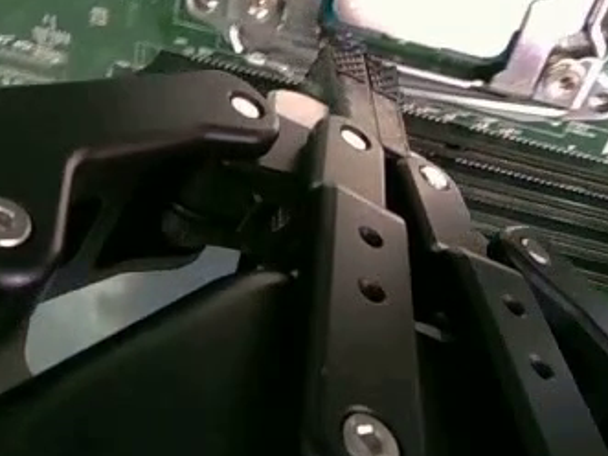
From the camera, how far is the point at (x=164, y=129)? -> Depth: 96 mm.
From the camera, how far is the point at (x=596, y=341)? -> Depth: 106 mm.
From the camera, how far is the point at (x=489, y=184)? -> Depth: 185 mm.
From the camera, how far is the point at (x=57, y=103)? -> Depth: 90 mm.
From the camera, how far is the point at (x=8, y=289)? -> Depth: 68 mm.
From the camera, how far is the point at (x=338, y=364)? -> Depth: 71 mm.
